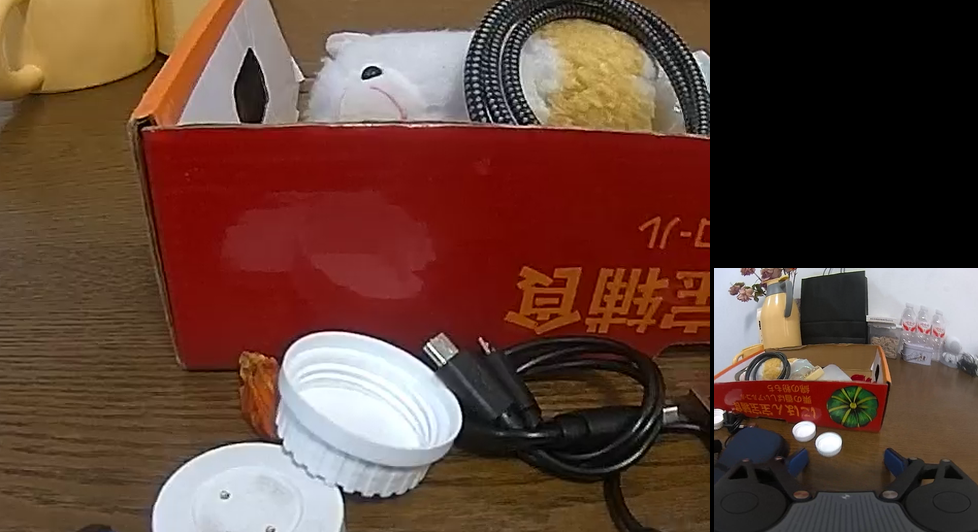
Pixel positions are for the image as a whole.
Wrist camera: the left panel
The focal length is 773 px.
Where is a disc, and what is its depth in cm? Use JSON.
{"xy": [251, 525], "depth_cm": 15.3}
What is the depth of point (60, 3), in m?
0.367
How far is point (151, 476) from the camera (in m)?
0.177
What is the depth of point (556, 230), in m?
0.176
